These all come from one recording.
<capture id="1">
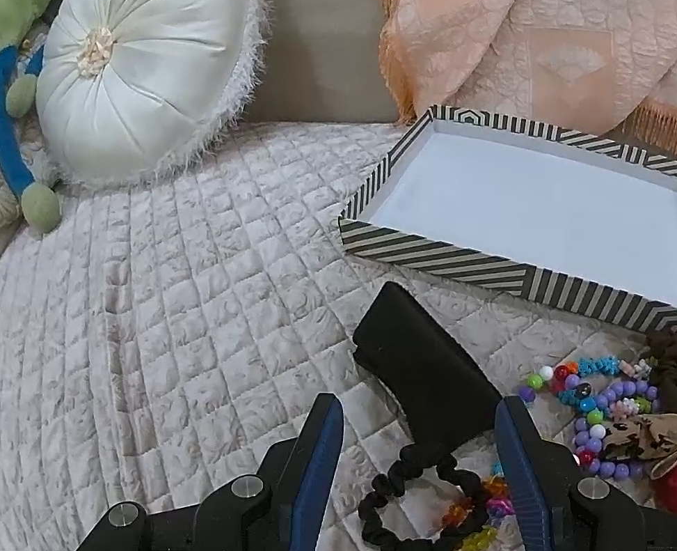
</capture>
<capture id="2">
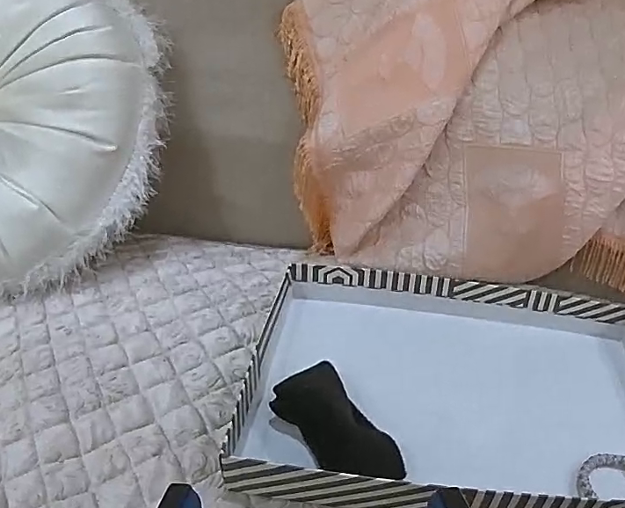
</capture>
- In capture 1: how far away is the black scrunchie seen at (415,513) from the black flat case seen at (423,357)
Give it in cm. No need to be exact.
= 9
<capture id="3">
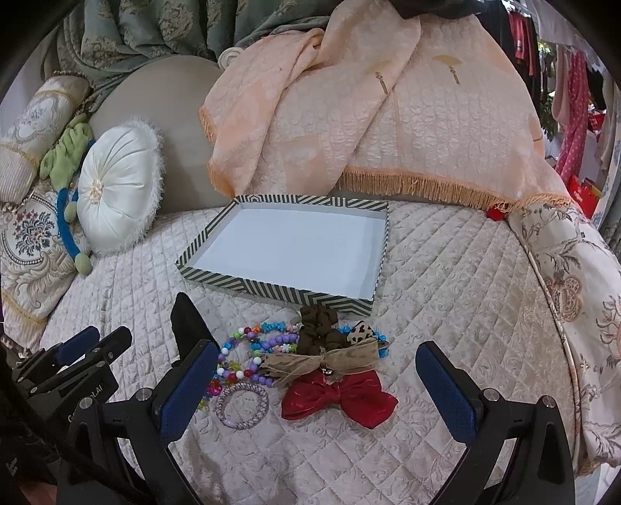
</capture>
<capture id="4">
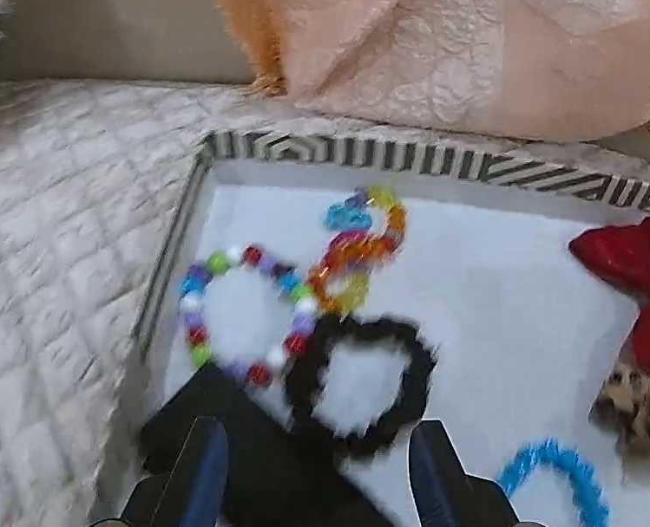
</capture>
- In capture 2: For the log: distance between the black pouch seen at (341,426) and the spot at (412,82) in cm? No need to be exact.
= 33
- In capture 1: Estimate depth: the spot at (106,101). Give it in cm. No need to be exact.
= 44
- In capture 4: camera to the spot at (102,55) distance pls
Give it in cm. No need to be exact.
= 39
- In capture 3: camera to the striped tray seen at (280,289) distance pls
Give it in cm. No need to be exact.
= 31
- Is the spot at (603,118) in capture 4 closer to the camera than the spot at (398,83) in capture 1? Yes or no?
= yes
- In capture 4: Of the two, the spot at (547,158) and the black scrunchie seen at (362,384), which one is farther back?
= spot at (547,158)
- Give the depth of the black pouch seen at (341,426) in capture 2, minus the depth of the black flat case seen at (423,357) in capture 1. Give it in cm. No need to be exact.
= 9
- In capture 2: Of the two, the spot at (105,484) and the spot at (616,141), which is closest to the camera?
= spot at (105,484)
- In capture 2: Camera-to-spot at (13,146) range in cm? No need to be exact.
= 48
